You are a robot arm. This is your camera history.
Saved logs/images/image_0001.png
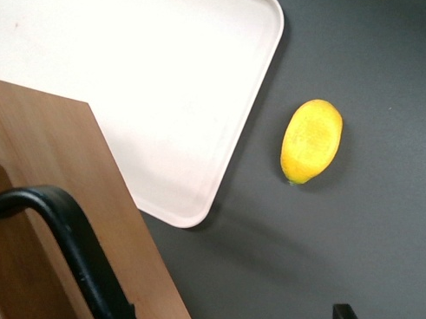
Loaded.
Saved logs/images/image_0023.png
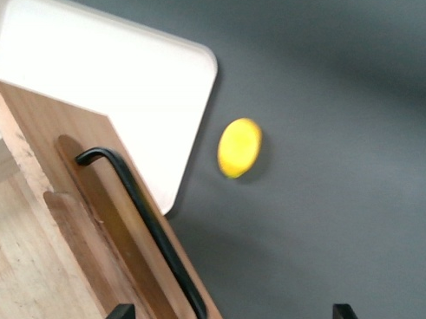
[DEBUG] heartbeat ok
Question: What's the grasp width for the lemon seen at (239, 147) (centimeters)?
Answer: 5.8

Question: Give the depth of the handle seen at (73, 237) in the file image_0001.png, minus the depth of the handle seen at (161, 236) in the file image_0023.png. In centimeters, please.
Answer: -7.5

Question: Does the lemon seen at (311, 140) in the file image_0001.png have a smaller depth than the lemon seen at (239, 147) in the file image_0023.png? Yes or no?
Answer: Yes.

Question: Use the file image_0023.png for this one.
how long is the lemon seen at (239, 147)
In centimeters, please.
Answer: 8.5

